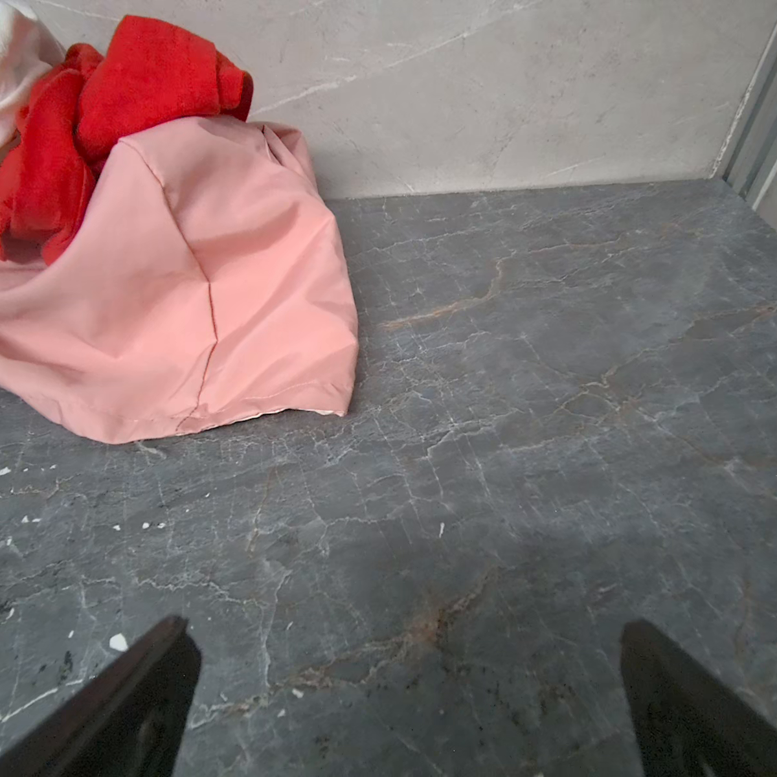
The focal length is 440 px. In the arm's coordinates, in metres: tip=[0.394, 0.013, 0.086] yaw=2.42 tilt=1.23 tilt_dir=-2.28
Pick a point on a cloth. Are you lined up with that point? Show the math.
Cloth: pixel (159, 76)
Where the gripper would land, going straight down: (413, 711)
Gap right in the image: about -0.122 m
Gap up in the image: about 0.239 m
Image right, in the arm's axes = (cos(yaw), sin(yaw)) = (cos(2.42), sin(2.42)) = (-0.751, 0.661)
Image up, in the arm's axes = (-sin(yaw), cos(yaw)) = (-0.661, -0.751)
Move = gap right * image right + gap up * image up = -0.122 * (-0.751, 0.661) + 0.239 * (-0.661, -0.751) = (-0.066, -0.260) m
Target = tip + move = (0.394, 0.013) + (-0.066, -0.260) = (0.328, -0.247) m
Distance to move = sqrt((-0.066)^2 + (-0.260)^2) = 0.268 m
Lined up (within 0.02 m)? 0.268 >= 0.02, so no
